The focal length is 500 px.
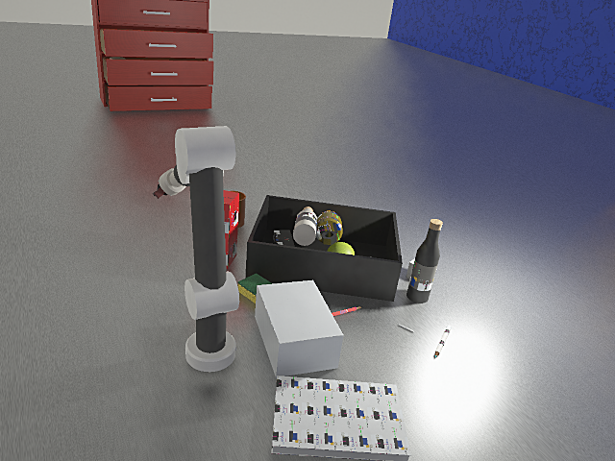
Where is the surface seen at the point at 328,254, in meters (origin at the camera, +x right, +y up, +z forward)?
(0.053, -0.063, 1.288)

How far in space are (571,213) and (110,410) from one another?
1.796 metres

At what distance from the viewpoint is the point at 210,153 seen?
2.877 feet

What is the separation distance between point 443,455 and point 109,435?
0.604m

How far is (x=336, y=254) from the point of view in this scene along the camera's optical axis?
4.220ft

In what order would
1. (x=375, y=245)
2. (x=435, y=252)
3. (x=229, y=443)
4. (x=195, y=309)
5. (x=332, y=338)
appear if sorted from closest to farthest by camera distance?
(x=229, y=443), (x=195, y=309), (x=332, y=338), (x=435, y=252), (x=375, y=245)

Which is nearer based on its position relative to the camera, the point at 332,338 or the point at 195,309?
the point at 195,309

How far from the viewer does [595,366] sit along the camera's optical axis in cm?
119.0

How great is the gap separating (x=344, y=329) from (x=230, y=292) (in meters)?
0.348

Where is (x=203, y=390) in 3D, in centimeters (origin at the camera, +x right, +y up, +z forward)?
(-20.7, -31.8, 100.2)

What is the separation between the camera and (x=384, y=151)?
2.414 metres

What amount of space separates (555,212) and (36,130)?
7.180 feet

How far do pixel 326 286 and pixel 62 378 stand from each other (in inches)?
25.51

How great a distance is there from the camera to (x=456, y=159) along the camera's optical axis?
241.2 cm

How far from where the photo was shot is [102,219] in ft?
5.114

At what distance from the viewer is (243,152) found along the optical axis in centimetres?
220.4

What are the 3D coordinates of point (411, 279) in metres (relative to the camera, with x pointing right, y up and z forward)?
(0.276, -0.131, 1.331)

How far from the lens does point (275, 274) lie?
4.365 feet

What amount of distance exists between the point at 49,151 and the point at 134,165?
355 mm

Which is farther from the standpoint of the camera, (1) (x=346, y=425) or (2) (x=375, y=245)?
(2) (x=375, y=245)

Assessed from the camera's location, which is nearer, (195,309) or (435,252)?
(195,309)

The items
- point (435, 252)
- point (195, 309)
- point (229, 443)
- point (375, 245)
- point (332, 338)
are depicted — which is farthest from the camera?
point (375, 245)

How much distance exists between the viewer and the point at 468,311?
52.39 inches
